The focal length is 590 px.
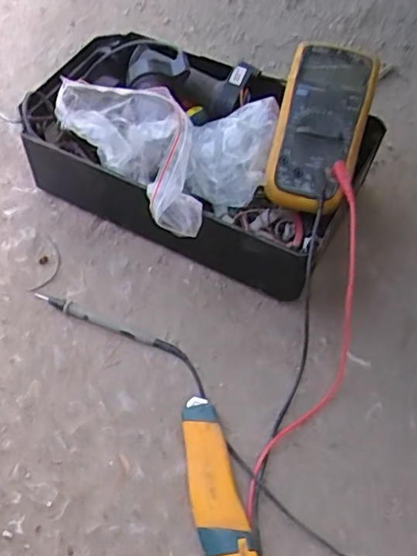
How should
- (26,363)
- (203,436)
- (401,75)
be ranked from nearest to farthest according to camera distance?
(203,436) < (26,363) < (401,75)

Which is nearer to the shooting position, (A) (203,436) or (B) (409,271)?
(A) (203,436)

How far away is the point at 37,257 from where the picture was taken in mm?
617

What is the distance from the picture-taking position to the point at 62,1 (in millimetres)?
879

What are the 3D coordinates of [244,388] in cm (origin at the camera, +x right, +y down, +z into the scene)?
(3.3, 10.2, 54.0)

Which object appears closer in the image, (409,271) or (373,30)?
(409,271)

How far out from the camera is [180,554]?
45.5 centimetres

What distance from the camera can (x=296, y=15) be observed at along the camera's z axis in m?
0.92

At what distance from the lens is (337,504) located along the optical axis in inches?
19.09

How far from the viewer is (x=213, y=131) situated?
63.5 cm

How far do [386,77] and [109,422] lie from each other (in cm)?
61.9

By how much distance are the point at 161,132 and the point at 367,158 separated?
0.24 m

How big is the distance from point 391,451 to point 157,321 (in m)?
0.24

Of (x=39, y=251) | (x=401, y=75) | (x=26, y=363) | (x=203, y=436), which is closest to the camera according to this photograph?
(x=203, y=436)

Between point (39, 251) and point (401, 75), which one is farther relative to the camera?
point (401, 75)

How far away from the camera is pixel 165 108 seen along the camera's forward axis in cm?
54.6

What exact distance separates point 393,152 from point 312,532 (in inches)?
18.56

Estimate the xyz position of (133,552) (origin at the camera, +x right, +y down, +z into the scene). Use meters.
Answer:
(-0.059, 0.216, 0.454)

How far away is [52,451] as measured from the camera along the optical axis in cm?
49.6

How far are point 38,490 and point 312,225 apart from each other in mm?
352

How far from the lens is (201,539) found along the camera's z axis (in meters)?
0.45

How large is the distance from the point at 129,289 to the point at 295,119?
23.9 centimetres

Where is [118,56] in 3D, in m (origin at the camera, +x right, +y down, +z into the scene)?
(-0.108, -0.266, 0.709)
